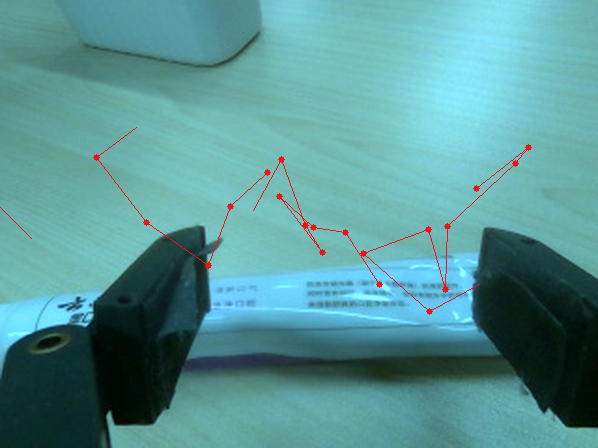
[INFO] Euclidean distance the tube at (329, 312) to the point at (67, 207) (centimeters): 15.4
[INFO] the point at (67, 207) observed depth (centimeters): 20.8
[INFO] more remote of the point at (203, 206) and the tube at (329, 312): point at (203, 206)
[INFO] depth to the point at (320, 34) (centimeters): 28.6
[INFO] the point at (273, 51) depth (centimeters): 27.9
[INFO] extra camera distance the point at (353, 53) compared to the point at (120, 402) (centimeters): 19.8
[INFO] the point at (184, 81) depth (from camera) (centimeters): 26.9
